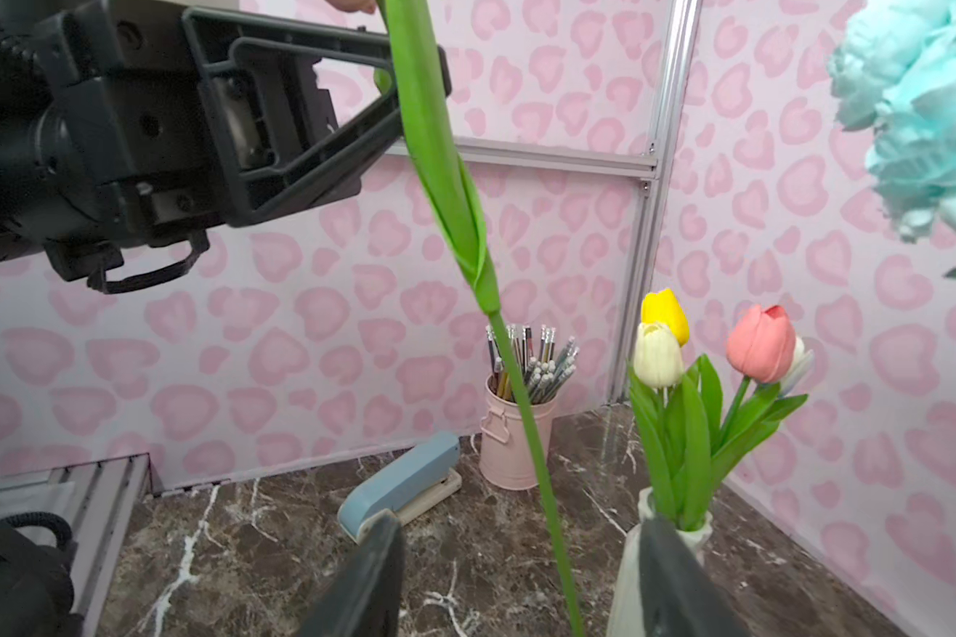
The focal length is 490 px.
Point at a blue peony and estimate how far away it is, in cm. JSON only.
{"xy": [931, 6], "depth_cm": 18.6}
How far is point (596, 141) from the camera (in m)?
0.780
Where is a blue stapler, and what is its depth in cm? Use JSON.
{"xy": [418, 481], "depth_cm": 55.1}
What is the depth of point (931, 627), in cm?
50.1
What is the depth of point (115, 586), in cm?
44.2
